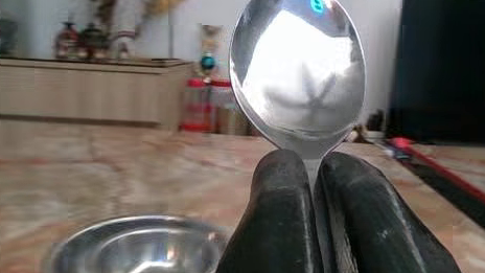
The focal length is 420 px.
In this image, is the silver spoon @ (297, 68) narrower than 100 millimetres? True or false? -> True.
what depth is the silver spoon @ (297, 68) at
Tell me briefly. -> Looking through the camera, the silver spoon @ (297, 68) is about 0.121 metres away.
